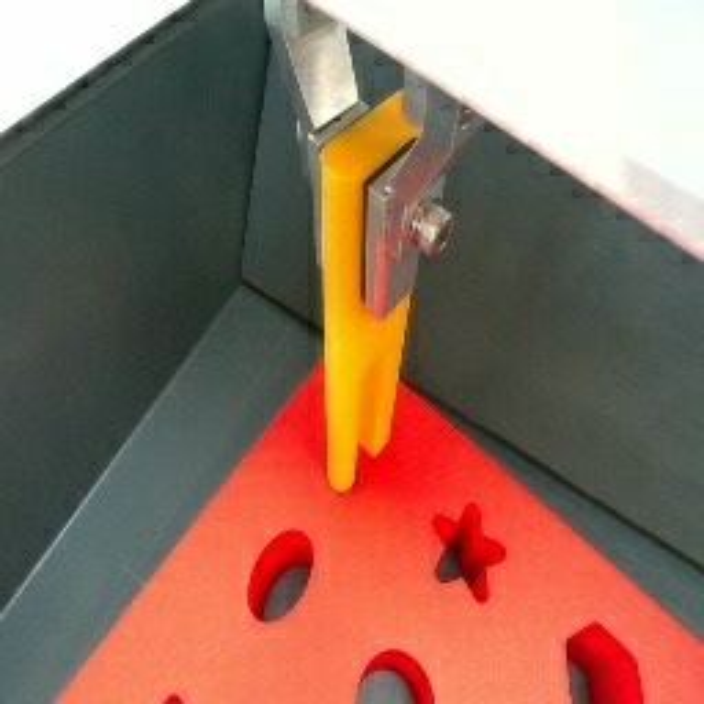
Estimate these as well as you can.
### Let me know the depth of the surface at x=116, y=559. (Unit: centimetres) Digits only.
26.0

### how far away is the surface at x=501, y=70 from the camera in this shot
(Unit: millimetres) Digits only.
67

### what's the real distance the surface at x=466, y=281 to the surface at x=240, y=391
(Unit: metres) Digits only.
0.171

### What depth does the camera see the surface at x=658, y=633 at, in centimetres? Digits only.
20.1

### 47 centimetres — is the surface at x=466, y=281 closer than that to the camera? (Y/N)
Y.

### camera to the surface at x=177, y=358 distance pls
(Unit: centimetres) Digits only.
32.0

